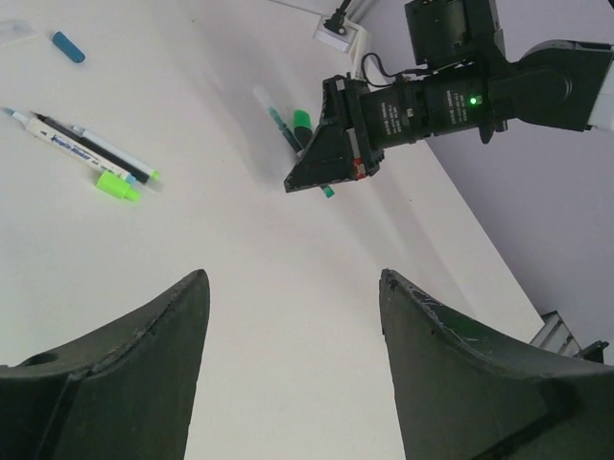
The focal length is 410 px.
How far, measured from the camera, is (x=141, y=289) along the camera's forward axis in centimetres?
32.4

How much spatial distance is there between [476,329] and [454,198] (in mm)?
695

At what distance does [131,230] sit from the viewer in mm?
345

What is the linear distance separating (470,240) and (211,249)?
48.6 cm

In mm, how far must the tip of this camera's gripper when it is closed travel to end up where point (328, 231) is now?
346

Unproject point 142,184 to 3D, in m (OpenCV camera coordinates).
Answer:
(-0.151, -0.042, 0.374)

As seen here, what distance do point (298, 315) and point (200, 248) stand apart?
115 mm

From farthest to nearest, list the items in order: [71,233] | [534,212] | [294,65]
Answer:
[534,212] → [294,65] → [71,233]

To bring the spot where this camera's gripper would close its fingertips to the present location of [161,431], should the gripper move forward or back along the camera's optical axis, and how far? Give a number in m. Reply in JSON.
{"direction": "back", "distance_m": 0.053}

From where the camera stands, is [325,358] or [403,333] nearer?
[403,333]

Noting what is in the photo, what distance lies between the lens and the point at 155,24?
500 mm

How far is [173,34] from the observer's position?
0.51 meters

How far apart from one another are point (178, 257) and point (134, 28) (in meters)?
0.30

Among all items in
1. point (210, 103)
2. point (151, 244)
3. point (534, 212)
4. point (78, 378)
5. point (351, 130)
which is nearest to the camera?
point (78, 378)

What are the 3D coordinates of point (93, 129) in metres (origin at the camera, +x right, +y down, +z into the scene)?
(-0.196, -0.092, 0.372)

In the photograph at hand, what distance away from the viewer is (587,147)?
0.68m

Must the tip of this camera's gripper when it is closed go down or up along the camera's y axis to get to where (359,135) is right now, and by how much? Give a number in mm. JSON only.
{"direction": "up", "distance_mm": 106}

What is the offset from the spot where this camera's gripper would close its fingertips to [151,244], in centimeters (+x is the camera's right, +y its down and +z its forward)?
(-12.9, -0.6, 19.9)

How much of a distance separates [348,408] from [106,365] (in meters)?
0.35

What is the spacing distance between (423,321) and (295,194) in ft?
1.32

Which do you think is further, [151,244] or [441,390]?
[151,244]

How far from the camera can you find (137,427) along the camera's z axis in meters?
0.08

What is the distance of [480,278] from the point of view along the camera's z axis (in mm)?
651

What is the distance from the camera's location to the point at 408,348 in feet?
0.36

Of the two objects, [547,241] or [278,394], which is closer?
[278,394]

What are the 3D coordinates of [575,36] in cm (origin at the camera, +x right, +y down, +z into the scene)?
(42.6, -30.8, 66.0)

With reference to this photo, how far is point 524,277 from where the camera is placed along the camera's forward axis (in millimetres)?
775
